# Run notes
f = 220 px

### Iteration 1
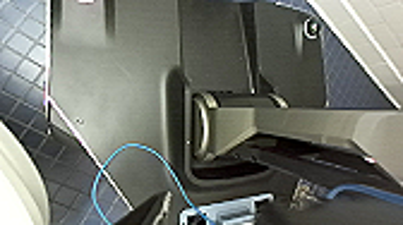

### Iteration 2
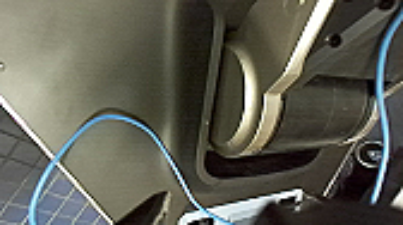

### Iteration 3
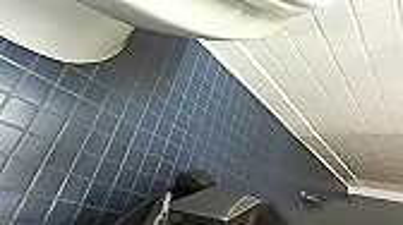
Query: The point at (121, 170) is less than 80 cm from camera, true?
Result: yes
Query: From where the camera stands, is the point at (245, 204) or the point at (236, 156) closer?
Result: the point at (245, 204)
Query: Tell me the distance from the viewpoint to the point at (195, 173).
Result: 59.9 cm
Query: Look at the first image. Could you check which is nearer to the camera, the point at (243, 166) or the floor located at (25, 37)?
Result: the point at (243, 166)
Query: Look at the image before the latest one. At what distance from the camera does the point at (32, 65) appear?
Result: 18.0 cm
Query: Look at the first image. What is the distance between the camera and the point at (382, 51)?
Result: 108.9 cm
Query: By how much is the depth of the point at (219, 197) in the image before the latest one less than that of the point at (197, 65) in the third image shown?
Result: 45.6 cm
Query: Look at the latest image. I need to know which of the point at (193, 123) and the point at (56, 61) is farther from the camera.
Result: the point at (193, 123)
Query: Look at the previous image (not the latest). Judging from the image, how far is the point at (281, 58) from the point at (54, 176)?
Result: 56.8 cm
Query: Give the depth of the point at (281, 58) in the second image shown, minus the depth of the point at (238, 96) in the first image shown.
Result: -22.7 cm
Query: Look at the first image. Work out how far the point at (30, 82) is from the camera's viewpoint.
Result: 58.2 cm
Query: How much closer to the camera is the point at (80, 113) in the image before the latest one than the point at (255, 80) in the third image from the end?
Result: 31.4 cm
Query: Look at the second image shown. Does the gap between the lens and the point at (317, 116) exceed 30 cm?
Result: no
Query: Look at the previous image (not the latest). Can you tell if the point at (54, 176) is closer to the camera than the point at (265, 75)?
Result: no
